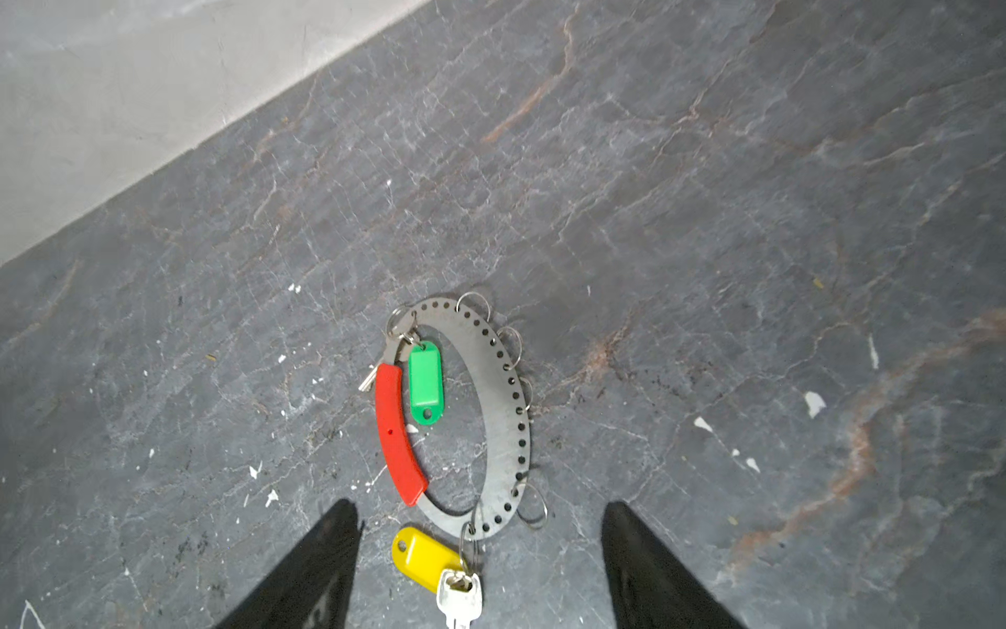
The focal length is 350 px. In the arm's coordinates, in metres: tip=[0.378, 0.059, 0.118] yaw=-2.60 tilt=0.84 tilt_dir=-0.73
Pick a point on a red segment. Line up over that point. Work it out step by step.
Red segment: pixel (397, 435)
Where the gripper would land: (541, 478)
Offset right in the picture ≈ -0.086 m
Offset up in the picture ≈ 0.022 m
Picture right, in the arm's axes = (cos(yaw), sin(yaw)) = (cos(-2.60), sin(-2.60)) = (-0.857, -0.516)
Picture up, in the arm's axes = (-sin(yaw), cos(yaw)) = (0.516, -0.857)
Move = offset right × picture right + offset up × picture up = -0.086 × (-0.857, -0.516) + 0.022 × (0.516, -0.857) = (0.085, 0.026) m
Target = tip + move = (0.378, 0.059) + (0.085, 0.026) = (0.463, 0.085) m
Length of the move = √(0.085² + 0.026²) = 0.089 m
Lined up before moving (within 0.02 m)? 0.089 ≥ 0.02, so no
